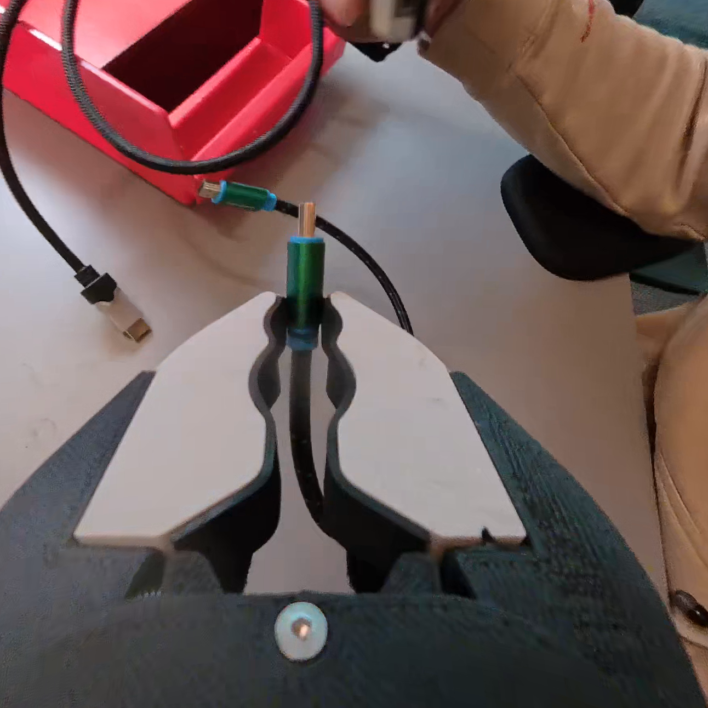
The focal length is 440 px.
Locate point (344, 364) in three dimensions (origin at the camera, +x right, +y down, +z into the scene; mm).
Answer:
(-3, 2, 99)

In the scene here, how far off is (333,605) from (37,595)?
0.124 ft

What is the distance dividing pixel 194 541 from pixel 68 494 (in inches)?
0.86

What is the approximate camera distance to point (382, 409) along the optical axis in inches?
3.45

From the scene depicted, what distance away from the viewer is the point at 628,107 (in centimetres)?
32.1

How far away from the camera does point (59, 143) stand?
30.9 centimetres

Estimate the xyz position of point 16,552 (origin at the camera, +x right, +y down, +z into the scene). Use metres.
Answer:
(-0.047, 0.027, 0.058)

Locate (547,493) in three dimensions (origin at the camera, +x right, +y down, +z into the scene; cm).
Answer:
(3.0, 2.2, 7.6)

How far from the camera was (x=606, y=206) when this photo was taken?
377 mm

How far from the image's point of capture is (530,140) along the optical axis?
34.2 cm

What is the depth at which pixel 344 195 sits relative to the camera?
1.191 feet

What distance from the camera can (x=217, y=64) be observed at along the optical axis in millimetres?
349

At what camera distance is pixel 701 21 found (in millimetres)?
1940

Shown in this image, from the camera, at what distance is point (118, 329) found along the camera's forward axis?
28.2cm

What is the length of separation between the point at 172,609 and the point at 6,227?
343mm
